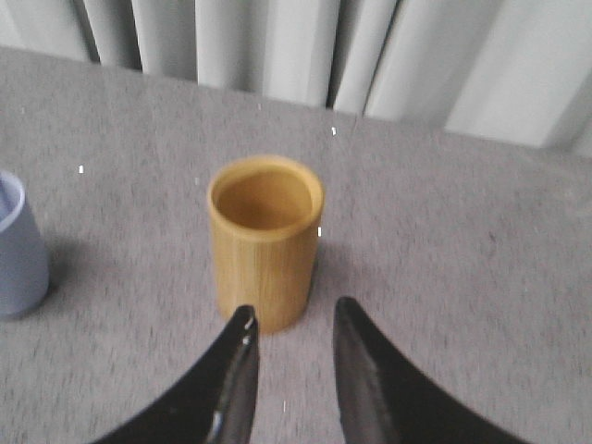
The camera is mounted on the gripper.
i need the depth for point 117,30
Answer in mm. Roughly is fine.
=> 635
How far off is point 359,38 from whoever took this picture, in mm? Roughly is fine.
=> 553
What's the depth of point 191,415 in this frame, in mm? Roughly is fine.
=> 67
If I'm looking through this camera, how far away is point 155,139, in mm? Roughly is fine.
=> 546
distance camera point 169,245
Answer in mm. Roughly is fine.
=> 434
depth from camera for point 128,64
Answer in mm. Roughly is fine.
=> 673
